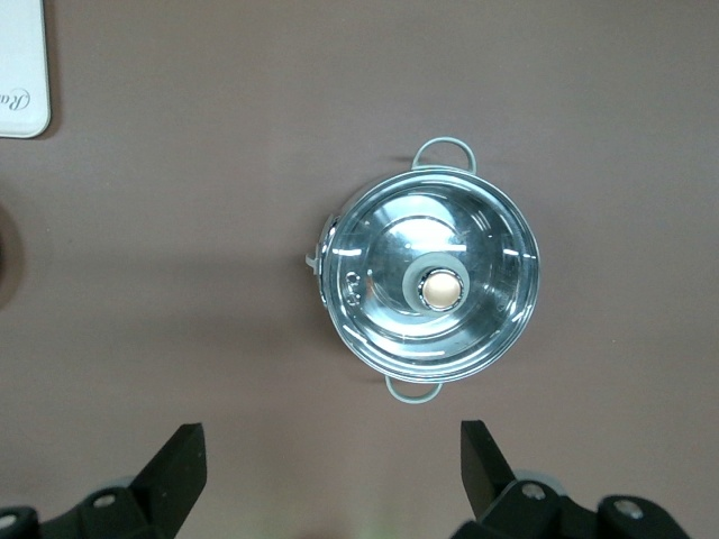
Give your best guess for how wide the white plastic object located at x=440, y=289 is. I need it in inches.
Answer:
1.5 inches
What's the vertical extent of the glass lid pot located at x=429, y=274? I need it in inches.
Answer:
7.1 inches
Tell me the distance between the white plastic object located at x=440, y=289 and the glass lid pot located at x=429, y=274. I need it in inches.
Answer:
0.7 inches
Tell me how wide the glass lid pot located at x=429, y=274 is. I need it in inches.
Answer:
9.6 inches
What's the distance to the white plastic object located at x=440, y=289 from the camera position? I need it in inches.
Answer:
17.0 inches
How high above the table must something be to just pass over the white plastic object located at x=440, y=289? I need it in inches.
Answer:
7.2 inches
